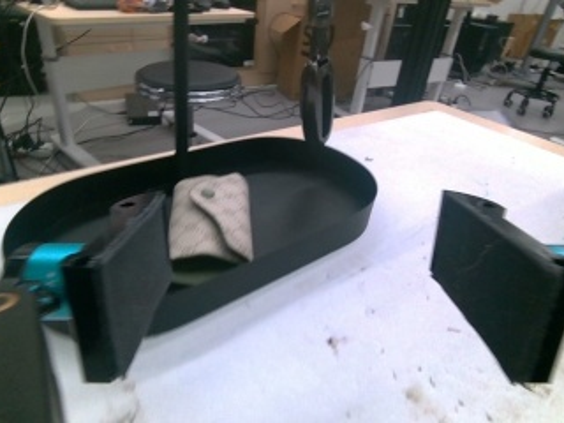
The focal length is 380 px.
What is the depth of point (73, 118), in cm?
210.2
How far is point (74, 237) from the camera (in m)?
0.288
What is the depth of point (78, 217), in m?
0.300
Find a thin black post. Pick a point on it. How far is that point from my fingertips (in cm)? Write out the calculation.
Where the fingertips would meet: pixel (302, 218), depth ~ 11.2 cm
Thin black post: pixel (427, 30), depth ~ 134.9 cm
Ahead = object depth - fingertip depth = 134.9 - 11.2 = 123.7 cm
Right of the fingertips ~ 55.5 cm
Down from the fingertips ~ -64.4 cm
Total distance = sqrt(ahead**2 + right**2 + down**2) = sqrt(123.7**2 + 55.5**2 + (-64.4)**2) = 150.1 cm
